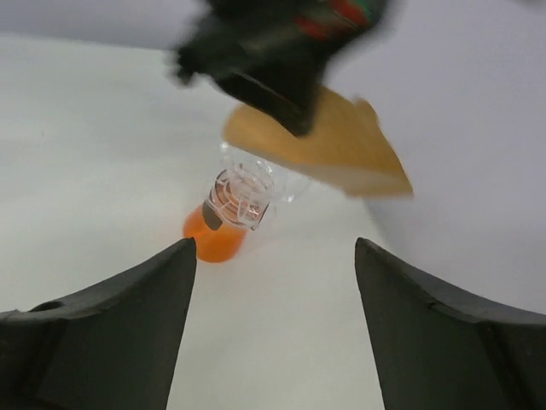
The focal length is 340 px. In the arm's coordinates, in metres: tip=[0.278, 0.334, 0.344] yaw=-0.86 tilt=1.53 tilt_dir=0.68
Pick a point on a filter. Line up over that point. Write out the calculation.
Filter: pixel (242, 193)
Where the gripper would land: (141, 368)
Gap right in the image ~ 0.044 m
Gap up in the image ~ 0.157 m
Image right, in the arm's axes = (cos(yaw), sin(yaw)) = (cos(-0.86), sin(-0.86)) = (0.652, -0.758)
Image up, in the arm's axes = (-sin(yaw), cos(yaw)) = (0.758, 0.652)
Move = gap right * image right + gap up * image up = 0.044 * (0.652, -0.758) + 0.157 * (0.758, 0.652) = (0.148, 0.069) m
New position = tip + move = (0.278, 0.334) + (0.148, 0.069) = (0.426, 0.403) m
Length of the move = sqrt(0.148**2 + 0.069**2) = 0.163 m
Lined up before the move (within 0.02 m)? 0.163 >= 0.02, so no
